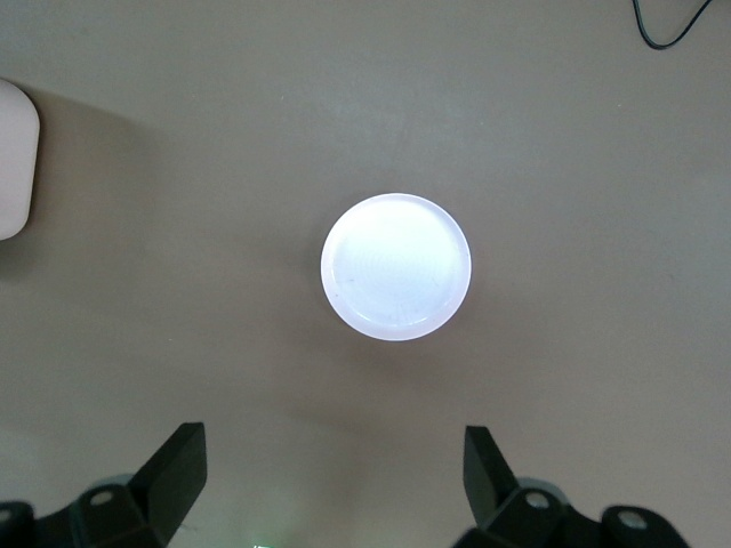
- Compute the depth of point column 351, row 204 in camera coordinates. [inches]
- 21.7 inches
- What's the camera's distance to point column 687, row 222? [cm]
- 53.5 centimeters
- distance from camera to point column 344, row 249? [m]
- 0.556 meters
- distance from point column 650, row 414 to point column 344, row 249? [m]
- 0.466 meters
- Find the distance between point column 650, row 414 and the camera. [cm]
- 58.9 centimeters
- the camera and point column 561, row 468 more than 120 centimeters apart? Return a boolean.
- false
